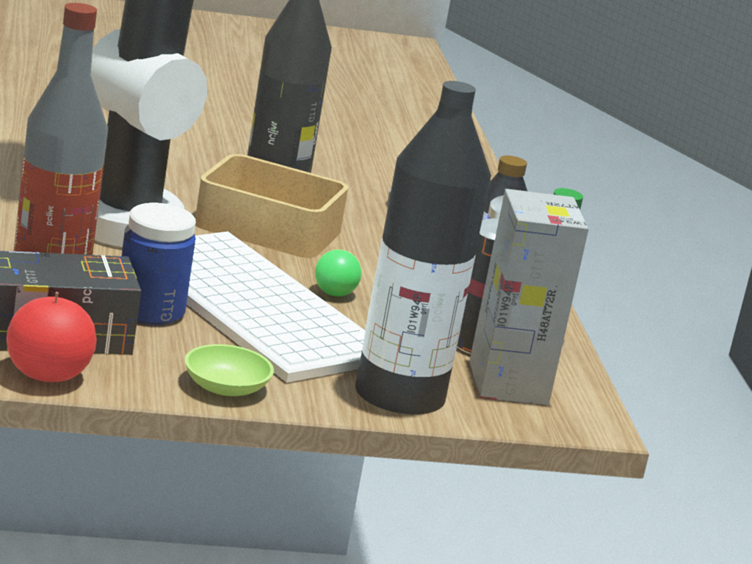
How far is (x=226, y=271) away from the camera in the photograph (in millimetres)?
2115

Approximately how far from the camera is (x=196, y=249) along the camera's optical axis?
2155 mm

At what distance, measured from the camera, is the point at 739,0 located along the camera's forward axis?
5.414 m

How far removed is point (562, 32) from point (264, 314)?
159.85 inches

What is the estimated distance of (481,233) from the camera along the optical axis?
6.616 feet

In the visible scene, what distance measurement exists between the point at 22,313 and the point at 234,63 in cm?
102.0

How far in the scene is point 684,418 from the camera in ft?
13.510

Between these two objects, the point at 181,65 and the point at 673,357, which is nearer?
the point at 181,65

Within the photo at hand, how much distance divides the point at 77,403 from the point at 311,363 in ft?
0.792

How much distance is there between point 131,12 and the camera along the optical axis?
2093 millimetres

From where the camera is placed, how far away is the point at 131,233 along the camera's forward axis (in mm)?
1980

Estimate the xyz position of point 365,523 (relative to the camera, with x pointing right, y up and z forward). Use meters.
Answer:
(-0.018, -0.415, 3.527)

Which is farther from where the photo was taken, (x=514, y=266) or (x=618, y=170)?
(x=618, y=170)

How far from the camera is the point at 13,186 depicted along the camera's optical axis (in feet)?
7.441

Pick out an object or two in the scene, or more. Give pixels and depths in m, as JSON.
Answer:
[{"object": "ball", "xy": [338, 272], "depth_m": 2.112}, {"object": "bowl", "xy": [228, 369], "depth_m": 1.933}]

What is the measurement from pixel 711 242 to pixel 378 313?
10.689ft

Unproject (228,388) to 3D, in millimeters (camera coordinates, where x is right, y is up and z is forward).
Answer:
(-134, -97, 1869)

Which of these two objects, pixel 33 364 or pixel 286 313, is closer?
pixel 33 364
